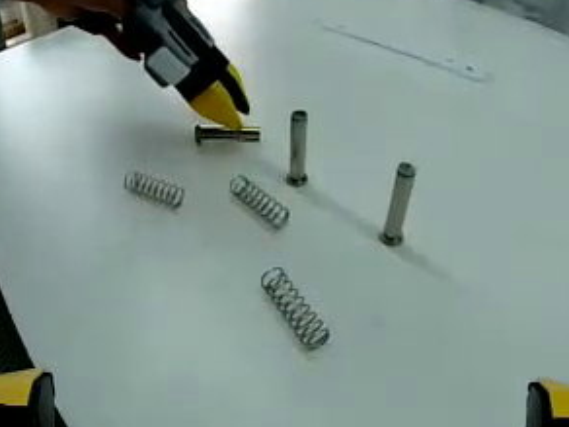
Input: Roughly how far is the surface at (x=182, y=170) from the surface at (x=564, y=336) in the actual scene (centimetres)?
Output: About 30.9 centimeters.
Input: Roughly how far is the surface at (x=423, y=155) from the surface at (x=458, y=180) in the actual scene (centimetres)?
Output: About 4.3 centimeters.
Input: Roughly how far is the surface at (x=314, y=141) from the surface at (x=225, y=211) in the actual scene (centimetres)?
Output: About 11.8 centimeters.
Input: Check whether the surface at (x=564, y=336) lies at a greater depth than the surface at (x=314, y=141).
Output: No.
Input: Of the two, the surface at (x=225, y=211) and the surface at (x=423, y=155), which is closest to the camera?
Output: The surface at (x=225, y=211) is closer to the camera.
